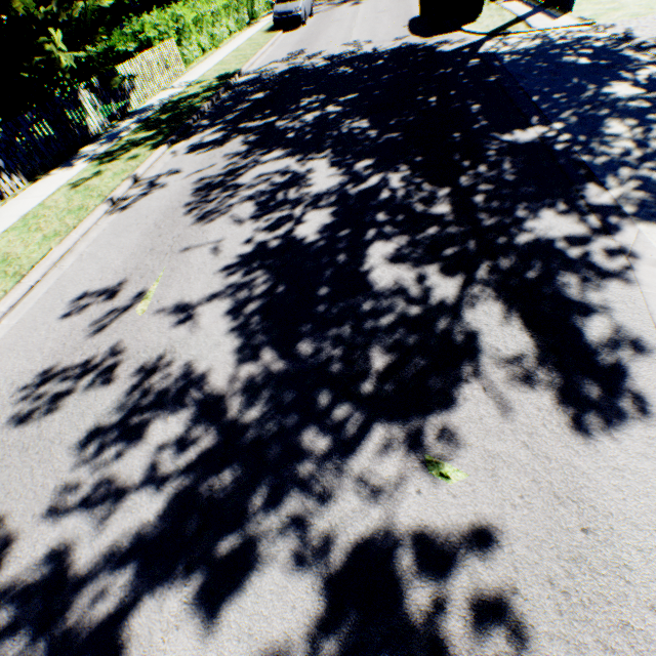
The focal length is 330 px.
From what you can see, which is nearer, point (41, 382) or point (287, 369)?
point (287, 369)

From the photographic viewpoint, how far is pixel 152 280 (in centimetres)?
513

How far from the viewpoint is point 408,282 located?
4.18 meters

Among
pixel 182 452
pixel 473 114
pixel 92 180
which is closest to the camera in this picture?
pixel 182 452

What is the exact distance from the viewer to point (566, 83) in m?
7.46

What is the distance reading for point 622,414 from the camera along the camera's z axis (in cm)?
278

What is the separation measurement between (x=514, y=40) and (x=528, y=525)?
1420 cm

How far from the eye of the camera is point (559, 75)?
7863 millimetres

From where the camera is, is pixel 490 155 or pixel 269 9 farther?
pixel 269 9

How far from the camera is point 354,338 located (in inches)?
147

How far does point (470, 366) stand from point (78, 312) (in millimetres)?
5450

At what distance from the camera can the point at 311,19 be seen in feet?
70.2

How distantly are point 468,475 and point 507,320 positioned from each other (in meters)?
1.76

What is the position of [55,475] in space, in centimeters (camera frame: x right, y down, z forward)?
(-267, 144, 321)

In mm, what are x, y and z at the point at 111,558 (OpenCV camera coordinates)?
(-1758, 1866, 2660)

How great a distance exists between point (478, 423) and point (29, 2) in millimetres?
11853

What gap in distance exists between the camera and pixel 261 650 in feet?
7.11

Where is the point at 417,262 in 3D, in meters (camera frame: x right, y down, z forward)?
(1.20, -0.87, 4.39)

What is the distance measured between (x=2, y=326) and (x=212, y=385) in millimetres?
3968

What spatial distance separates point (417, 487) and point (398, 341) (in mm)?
1492

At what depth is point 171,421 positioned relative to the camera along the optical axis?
3408 millimetres

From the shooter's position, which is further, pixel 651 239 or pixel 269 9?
pixel 269 9

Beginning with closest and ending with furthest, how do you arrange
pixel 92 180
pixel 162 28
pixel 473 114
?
pixel 473 114, pixel 92 180, pixel 162 28
